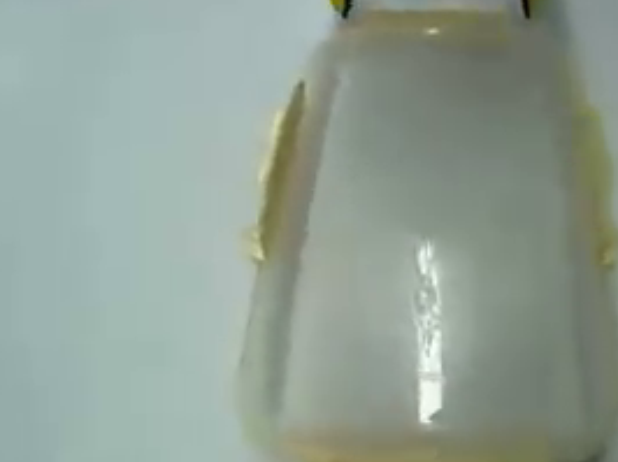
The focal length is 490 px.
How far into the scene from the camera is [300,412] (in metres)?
0.140

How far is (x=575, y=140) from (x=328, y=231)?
0.098 metres

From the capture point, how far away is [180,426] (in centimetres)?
14.8

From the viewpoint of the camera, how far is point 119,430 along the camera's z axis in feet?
0.503

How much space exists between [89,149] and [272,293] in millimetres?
137

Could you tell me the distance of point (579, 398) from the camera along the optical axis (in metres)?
0.119

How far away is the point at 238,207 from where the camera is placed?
0.605 ft

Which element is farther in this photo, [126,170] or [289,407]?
[126,170]

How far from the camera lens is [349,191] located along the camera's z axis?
0.574 feet

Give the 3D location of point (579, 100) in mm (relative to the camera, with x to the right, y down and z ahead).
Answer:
(105, -55, 172)

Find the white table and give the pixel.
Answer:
(15, 312)

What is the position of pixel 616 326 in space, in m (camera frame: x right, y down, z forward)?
(0.092, 0.029, 0.126)

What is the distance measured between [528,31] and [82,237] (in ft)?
0.720

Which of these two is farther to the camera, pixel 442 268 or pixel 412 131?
pixel 412 131

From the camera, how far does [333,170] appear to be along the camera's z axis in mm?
182

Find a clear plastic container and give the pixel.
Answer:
(428, 289)

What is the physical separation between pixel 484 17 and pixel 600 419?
0.185 meters

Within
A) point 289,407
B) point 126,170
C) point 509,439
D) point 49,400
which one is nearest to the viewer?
point 509,439

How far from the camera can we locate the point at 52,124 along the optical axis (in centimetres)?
25.7
